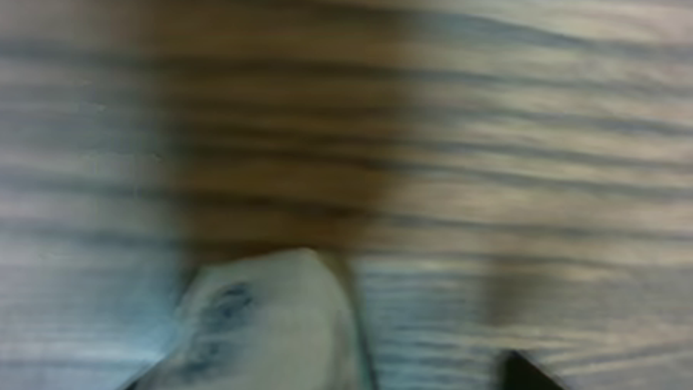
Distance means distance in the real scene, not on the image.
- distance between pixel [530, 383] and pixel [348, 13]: 65 millimetres
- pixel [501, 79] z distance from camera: 86 millimetres
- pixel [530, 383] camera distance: 76 millimetres
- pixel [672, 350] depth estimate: 113 millimetres
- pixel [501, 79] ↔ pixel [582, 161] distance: 24 millimetres
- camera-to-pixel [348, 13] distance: 80 millimetres
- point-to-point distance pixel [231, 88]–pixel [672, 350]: 113 millimetres
